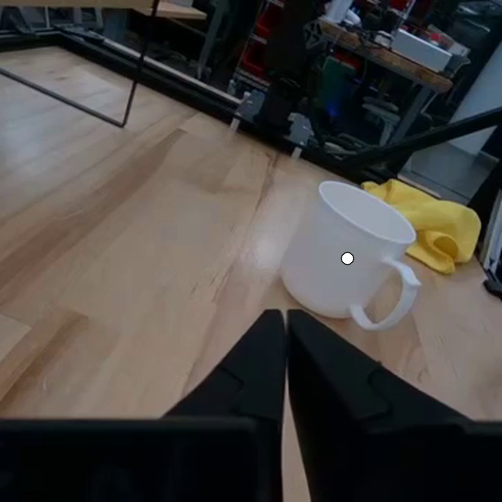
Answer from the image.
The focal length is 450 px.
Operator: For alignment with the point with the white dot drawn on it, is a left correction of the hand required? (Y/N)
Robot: N.
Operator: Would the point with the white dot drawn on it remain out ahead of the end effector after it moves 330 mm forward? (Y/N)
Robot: N.
